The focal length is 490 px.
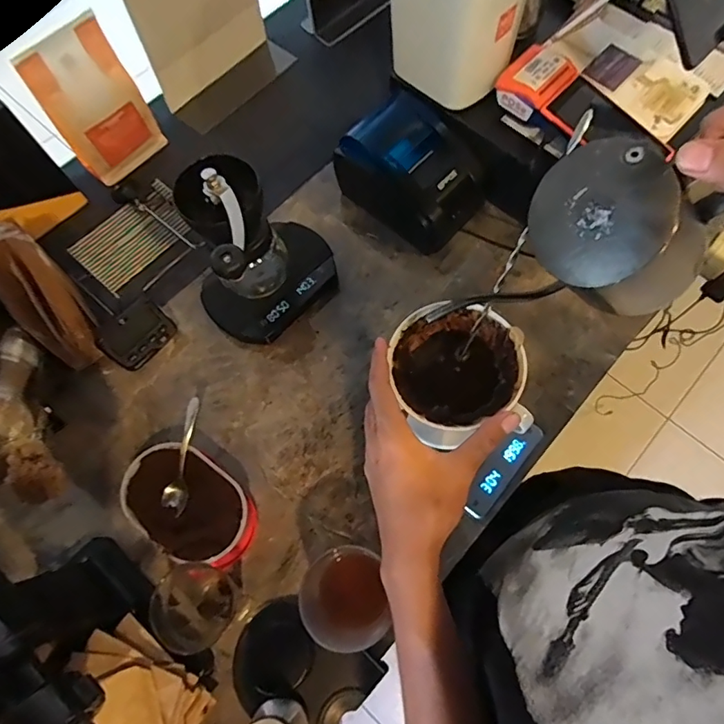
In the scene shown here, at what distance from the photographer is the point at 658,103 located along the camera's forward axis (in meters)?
0.603

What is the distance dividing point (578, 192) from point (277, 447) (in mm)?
436

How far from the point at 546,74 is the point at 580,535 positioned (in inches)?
20.92

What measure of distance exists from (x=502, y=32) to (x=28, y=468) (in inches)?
25.58

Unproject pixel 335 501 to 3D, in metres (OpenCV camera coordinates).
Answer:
(-0.030, 0.165, 0.575)

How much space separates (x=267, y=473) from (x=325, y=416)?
97 mm

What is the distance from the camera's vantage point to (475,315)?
0.429 meters

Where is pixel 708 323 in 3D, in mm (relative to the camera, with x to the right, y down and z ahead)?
(825, -90, 1133)

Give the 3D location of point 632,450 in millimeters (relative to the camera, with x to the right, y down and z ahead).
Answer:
(865, 285, 1516)

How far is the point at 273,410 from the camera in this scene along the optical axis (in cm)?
62.2

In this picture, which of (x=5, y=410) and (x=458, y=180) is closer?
(x=5, y=410)

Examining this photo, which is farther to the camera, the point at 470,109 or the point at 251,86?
the point at 251,86

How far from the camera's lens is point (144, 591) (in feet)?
1.783

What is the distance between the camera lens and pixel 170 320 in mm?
678

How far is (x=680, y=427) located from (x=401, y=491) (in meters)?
1.462

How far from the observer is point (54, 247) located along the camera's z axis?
73.5cm

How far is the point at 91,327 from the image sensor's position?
61.9 cm

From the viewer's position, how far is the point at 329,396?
24.53 inches

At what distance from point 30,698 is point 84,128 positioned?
654mm

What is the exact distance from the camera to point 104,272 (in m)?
0.648

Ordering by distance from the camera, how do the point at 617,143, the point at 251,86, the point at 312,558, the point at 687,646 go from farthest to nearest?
the point at 251,86
the point at 312,558
the point at 617,143
the point at 687,646

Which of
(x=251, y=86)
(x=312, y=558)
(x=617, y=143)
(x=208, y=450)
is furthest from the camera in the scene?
(x=251, y=86)

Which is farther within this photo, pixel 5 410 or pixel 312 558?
pixel 312 558
